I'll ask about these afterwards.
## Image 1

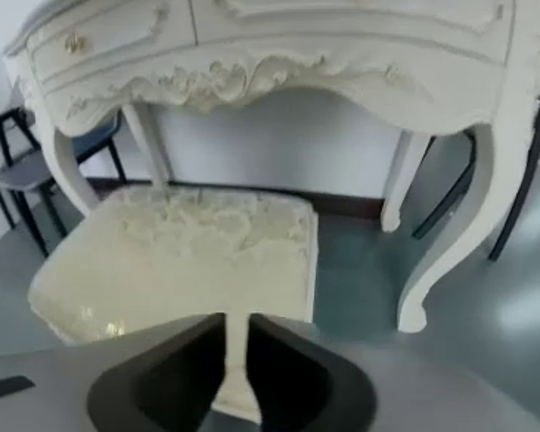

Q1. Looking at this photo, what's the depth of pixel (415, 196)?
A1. About 936 mm.

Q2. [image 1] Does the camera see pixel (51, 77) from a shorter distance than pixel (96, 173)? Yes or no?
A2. yes

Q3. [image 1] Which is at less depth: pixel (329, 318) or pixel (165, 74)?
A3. It looks like pixel (165, 74) is nearer.

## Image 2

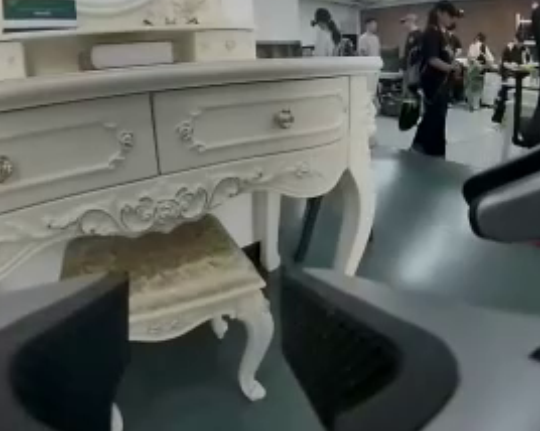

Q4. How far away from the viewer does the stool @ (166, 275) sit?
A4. Maybe 509 mm.

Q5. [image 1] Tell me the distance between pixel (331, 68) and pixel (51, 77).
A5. Close to 489 mm.

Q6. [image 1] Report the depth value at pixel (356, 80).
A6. Depth: 229 mm.

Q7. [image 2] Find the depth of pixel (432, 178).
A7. That's 1968 mm.

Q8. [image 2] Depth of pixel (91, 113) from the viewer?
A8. Its depth is about 310 mm.

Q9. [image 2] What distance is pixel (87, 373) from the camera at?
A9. I'd say 74 mm.

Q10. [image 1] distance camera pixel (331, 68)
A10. Maybe 228 mm.

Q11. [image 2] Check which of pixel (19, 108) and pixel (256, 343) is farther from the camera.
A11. Farther: pixel (256, 343)

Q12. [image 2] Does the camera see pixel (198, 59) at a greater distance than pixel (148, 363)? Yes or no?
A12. no

